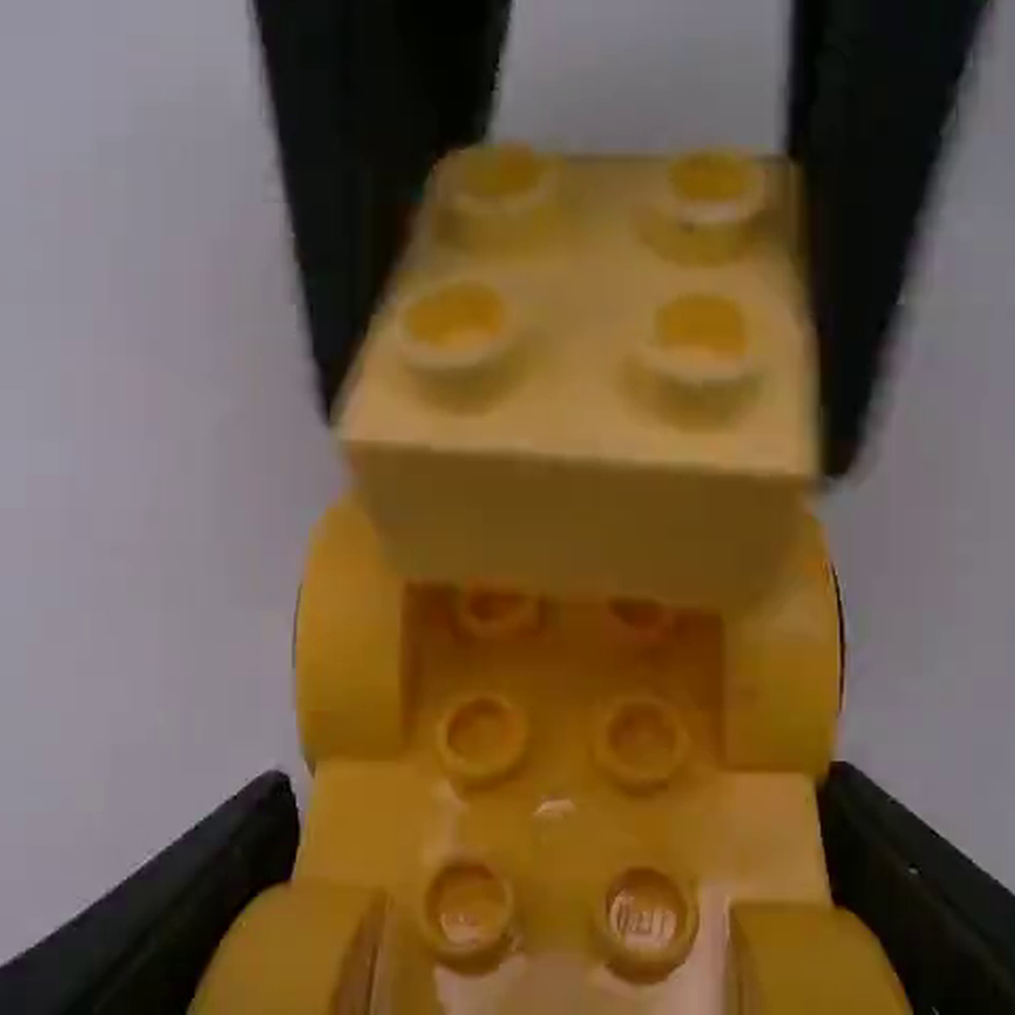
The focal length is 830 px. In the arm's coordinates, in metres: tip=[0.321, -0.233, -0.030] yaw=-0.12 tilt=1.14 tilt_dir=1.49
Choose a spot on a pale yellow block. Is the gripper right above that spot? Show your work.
Pale yellow block: pixel (586, 476)
Where the gripper would land: (555, 815)
Gap right in the image ≈ 0.006 m
Gap up in the image ≈ 0.008 m
Image right, in the arm's axes = (cos(yaw), sin(yaw)) = (cos(-0.12), sin(-0.12)) = (0.993, -0.120)
Image up, in the arm's axes = (-sin(yaw), cos(yaw)) = (0.120, 0.993)
Move = gap right · image right + gap up · image up = 0.006 · (0.993, -0.120) + 0.008 · (0.120, 0.993) = (0.007, 0.007) m
Goal = tip + move = (0.321, -0.233) + (0.007, 0.007) = (0.328, -0.226) m
Length of the move = √(0.007² + 0.007²) = 0.010 m
Lined up (within 0.02 m)? 0.010 < 0.02, so yes
